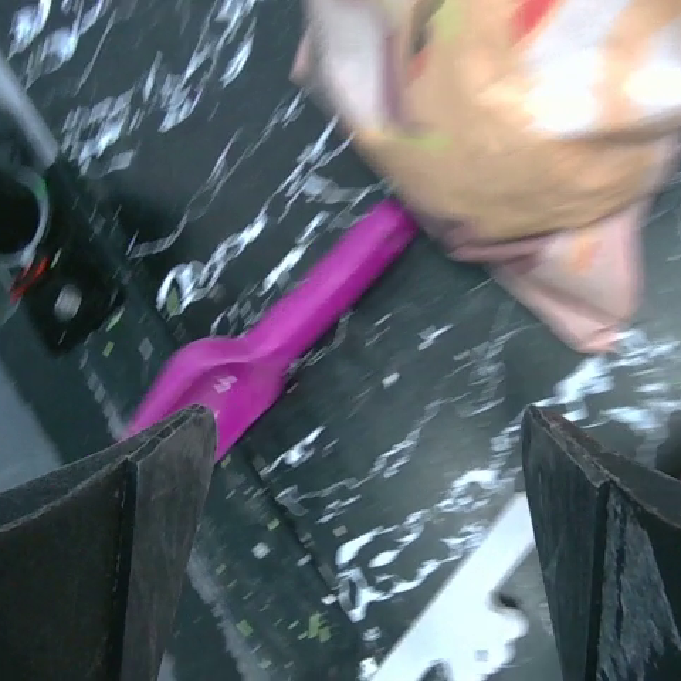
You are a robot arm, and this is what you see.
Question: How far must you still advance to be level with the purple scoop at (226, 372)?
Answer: ~118 mm

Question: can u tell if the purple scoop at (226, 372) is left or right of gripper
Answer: Left

